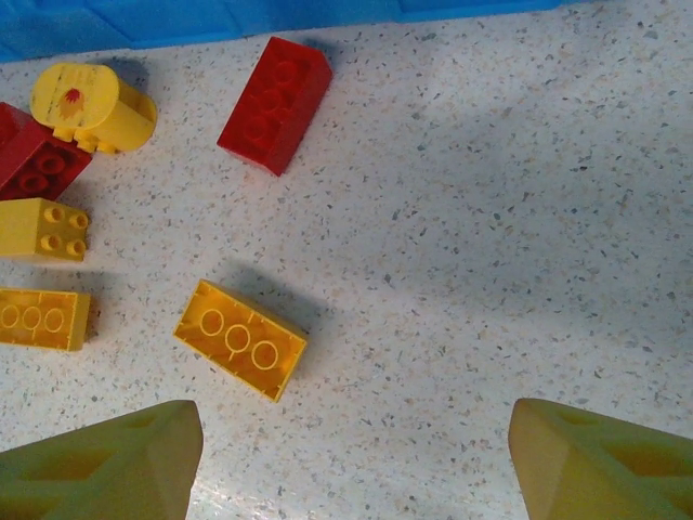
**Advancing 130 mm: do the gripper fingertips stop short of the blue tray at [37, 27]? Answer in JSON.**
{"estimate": true}

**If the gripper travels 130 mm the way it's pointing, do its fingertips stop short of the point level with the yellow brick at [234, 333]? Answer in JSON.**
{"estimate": false}

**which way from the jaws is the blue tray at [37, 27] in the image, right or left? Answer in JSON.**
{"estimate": "left"}

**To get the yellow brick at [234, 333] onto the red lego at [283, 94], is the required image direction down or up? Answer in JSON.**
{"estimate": "up"}

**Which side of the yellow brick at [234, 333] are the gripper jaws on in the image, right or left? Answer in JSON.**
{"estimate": "right"}

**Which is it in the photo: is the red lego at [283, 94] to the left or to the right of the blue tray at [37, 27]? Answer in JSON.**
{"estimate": "right"}

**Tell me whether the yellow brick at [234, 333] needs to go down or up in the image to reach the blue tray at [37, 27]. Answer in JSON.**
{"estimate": "up"}

